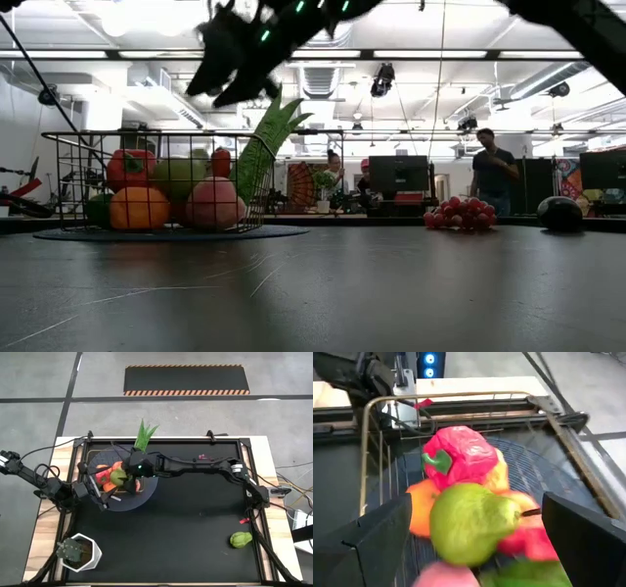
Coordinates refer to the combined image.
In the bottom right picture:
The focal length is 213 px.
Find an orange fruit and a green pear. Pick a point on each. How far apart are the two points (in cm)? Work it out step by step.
Orange fruit: pixel (422, 508), depth ≈ 22.1 cm
Green pear: pixel (472, 522), depth ≈ 16.5 cm
Offset in the image plane ≈ 4.9 cm
Depth offset = 22.1 - 16.5 = 5.6 cm
Distance = sqrt(offset in the image plane^2 + depth offset^2) = sqrt(4.9^2 + 5.6^2) = 7.4 cm
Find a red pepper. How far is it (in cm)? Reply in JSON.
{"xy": [462, 456], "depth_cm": 19.5}
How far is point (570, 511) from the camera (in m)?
0.08
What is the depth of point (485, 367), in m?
2.07
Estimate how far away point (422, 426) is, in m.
0.36
